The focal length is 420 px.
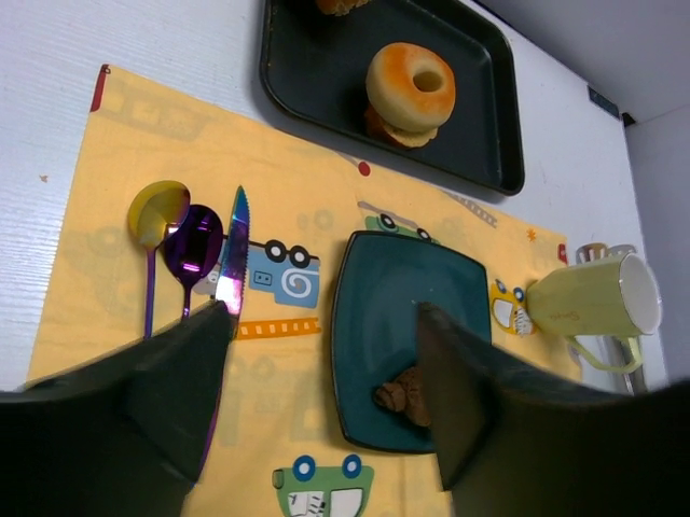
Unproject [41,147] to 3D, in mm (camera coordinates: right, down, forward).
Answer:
(-187, -73, 265)

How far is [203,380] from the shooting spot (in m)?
0.12

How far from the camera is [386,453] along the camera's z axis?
13.90 inches

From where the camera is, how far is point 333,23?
0.42m

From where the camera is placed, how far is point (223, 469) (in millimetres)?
283

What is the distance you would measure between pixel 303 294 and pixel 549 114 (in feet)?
1.67

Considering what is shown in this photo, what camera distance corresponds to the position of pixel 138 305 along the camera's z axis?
27.6cm

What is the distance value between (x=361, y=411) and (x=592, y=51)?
0.69 m

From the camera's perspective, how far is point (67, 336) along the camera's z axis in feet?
0.83

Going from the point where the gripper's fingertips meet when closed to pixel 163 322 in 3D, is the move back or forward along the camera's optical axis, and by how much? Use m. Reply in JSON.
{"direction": "forward", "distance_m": 0.132}

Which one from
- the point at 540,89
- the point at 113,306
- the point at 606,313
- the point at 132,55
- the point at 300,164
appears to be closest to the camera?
the point at 113,306

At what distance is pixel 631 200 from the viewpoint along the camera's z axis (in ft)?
2.35

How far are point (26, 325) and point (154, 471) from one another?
0.21 metres

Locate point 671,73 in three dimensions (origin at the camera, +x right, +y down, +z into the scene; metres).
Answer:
(0.555, -0.314, 0.696)

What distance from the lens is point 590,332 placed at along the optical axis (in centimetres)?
43.9

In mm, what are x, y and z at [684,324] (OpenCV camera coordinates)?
(575, 103, 693)

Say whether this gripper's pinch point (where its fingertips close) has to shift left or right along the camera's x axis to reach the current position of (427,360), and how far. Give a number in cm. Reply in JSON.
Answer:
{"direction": "right", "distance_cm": 3.2}

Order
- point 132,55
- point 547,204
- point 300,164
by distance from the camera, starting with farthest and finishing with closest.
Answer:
point 547,204 > point 300,164 > point 132,55

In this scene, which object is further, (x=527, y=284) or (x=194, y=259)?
(x=527, y=284)

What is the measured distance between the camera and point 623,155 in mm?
740

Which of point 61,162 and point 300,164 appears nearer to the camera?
point 61,162

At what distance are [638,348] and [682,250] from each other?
41.9cm

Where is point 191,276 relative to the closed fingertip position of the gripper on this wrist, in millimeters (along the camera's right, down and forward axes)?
(-93, -7, 136)

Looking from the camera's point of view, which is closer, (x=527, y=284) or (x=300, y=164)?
(x=300, y=164)

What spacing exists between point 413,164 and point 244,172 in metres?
0.19

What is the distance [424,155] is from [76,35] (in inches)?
12.68

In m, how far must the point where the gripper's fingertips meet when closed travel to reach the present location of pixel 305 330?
0.19
